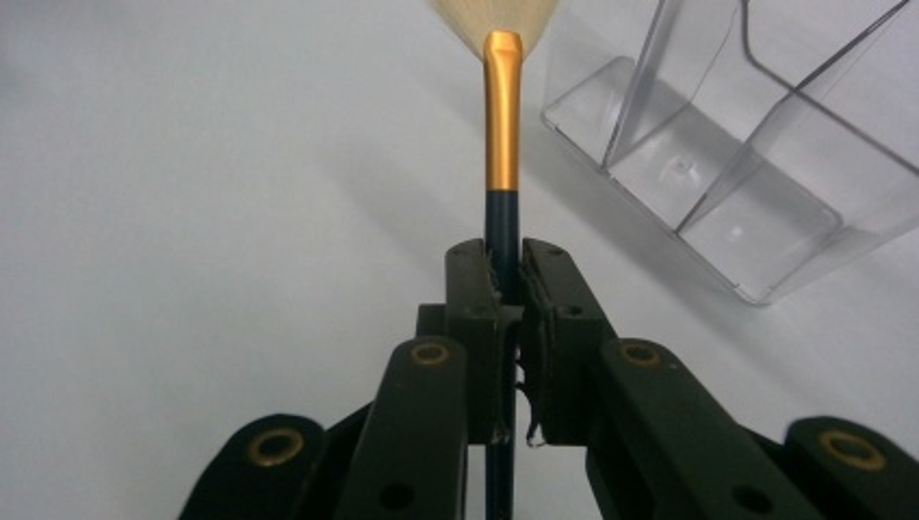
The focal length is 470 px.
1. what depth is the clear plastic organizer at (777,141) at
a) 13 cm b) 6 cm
a)
